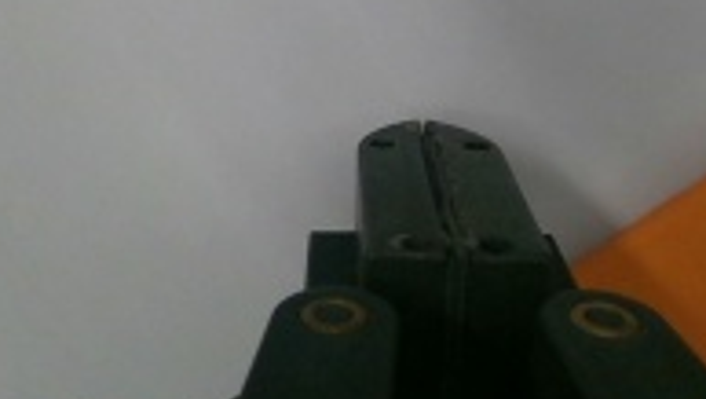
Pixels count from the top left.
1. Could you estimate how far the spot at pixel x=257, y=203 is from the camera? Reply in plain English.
It's 115 mm away.
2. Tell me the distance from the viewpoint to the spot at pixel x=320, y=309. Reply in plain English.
The depth is 70 mm.
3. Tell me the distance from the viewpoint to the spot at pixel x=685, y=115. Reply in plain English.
Somewhere near 110 mm.
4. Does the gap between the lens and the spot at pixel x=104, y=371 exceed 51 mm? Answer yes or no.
Yes.
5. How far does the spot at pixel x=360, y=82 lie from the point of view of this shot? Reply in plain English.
Roughly 115 mm.
